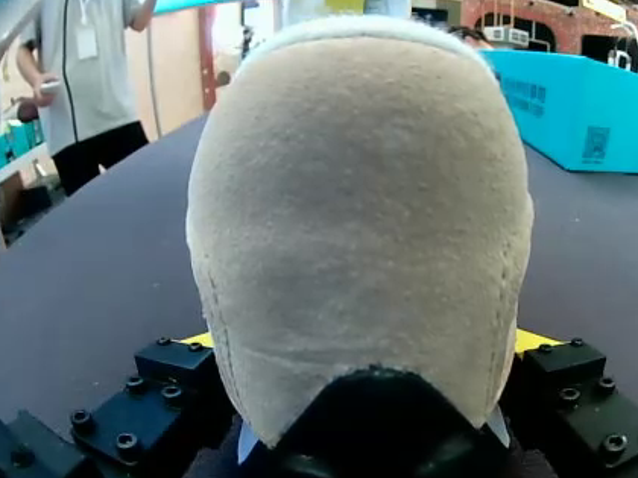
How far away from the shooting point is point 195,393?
0.233 ft

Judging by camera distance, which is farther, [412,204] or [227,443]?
[227,443]

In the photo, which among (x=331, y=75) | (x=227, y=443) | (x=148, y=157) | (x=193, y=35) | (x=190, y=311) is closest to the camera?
(x=331, y=75)

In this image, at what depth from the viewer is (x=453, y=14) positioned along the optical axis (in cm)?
461.9

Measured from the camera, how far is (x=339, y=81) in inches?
1.86

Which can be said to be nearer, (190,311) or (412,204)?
(412,204)

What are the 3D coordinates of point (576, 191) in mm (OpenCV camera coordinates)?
(256, -42, 242)

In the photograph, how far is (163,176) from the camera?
362mm

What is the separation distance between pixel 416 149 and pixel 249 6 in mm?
5445

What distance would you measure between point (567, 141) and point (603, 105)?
0.07 m

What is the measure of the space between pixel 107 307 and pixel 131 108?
3.122 ft

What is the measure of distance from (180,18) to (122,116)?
376.4cm

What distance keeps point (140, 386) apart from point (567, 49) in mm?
7030

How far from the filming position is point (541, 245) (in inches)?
7.18

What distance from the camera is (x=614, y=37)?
2726 millimetres

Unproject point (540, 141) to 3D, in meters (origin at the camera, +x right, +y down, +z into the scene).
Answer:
(0.296, -0.129, 0.344)

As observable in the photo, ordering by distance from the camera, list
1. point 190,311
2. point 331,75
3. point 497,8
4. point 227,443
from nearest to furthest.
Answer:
point 331,75 < point 227,443 < point 190,311 < point 497,8

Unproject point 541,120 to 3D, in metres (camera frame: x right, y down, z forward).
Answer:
(0.294, -0.156, 0.331)

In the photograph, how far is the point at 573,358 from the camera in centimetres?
5.9

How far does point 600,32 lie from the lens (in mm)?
3129

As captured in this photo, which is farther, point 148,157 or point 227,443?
point 148,157

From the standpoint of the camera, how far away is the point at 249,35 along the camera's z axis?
4220 mm

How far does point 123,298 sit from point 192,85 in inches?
184.19
